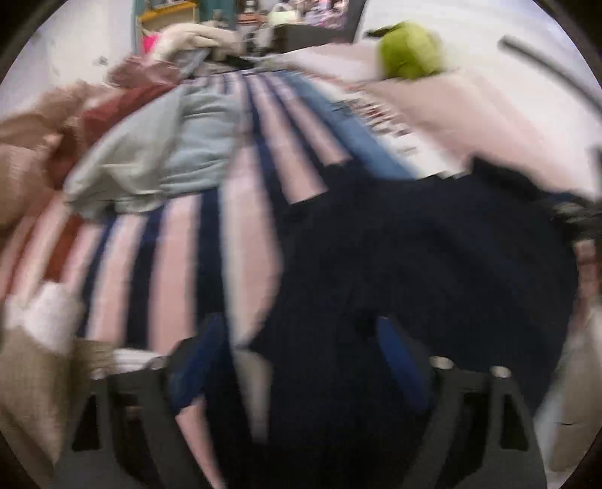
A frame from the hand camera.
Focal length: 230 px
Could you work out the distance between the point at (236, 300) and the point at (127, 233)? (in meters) 0.154 m
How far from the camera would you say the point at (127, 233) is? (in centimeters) 19.9 cm
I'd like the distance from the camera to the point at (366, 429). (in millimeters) 110 mm
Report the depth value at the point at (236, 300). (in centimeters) 16.5 cm
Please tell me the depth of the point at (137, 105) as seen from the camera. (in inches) 8.5 in
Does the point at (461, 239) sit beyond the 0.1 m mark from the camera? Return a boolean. True
